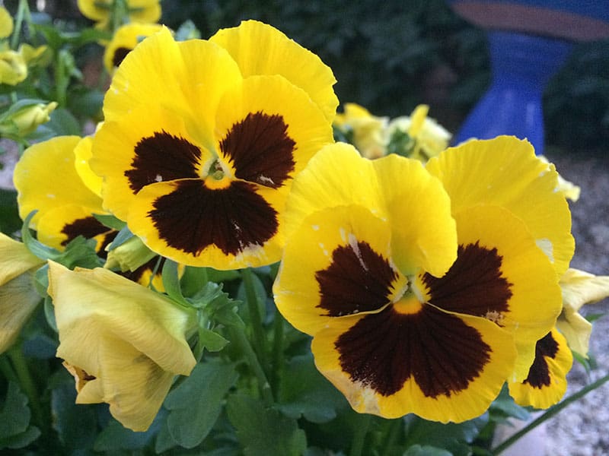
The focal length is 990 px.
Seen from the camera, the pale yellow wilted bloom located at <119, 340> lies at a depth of 23.3 centimeters.
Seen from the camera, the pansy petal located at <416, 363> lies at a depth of 23.7 centimeters.
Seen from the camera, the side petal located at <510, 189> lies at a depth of 23.0 centimeters.
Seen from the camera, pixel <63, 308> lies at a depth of 22.6 centimeters.
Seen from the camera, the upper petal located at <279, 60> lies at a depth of 24.9 centimeters.
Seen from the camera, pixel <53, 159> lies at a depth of 31.3 centimeters.
